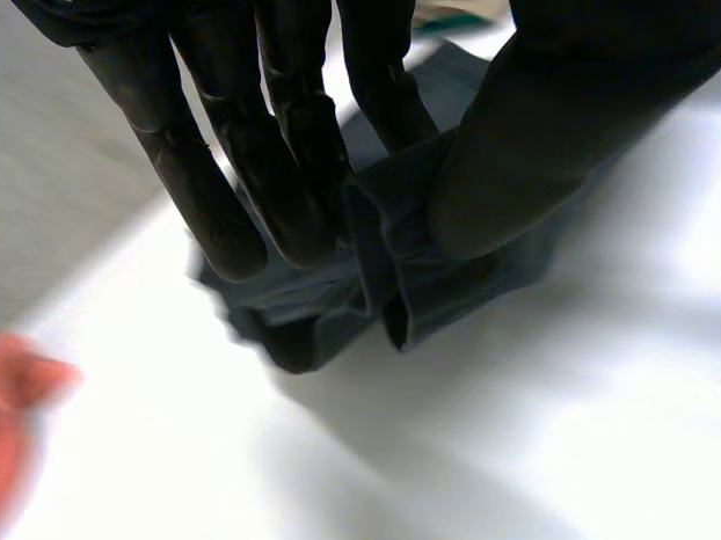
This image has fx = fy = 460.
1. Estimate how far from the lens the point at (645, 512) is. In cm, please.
22.3 centimeters.
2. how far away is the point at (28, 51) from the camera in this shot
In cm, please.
60.9 centimeters.
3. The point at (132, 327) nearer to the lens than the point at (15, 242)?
Yes.
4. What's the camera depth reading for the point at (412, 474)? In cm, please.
26.5 centimeters.
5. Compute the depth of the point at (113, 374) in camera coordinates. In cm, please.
45.0 centimeters.
